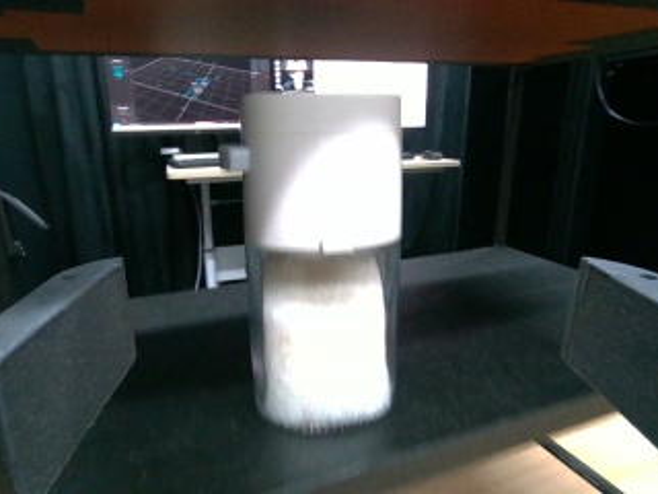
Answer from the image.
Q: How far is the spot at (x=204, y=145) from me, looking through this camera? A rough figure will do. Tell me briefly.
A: 172 centimetres or so.
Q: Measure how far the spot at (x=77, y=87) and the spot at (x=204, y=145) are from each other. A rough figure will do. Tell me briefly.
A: About 50 centimetres.
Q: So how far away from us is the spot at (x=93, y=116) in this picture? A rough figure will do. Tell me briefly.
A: 160 centimetres or so.
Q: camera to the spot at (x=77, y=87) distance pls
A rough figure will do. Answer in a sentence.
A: The camera is 158 centimetres from the spot at (x=77, y=87).
